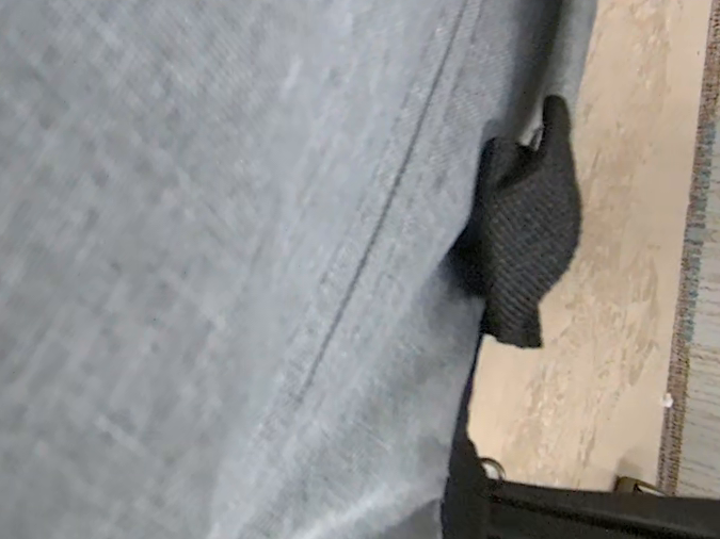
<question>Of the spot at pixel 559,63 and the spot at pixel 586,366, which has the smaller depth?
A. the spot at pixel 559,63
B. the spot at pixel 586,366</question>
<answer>A</answer>
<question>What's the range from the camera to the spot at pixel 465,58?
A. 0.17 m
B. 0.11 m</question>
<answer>A</answer>
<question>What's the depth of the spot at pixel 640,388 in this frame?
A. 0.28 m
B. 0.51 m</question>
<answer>B</answer>
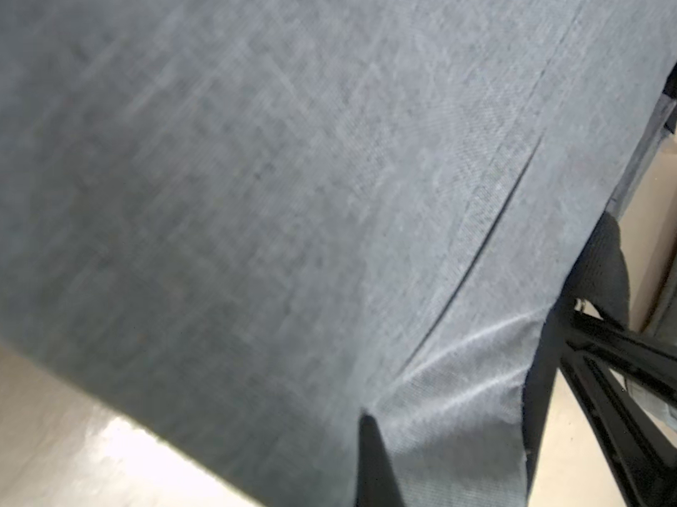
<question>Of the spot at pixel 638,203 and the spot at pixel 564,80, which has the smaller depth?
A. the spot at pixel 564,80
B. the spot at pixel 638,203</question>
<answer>A</answer>
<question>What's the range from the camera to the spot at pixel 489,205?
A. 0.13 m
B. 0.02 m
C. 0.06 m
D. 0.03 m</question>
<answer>A</answer>
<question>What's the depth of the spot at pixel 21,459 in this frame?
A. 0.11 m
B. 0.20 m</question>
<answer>A</answer>
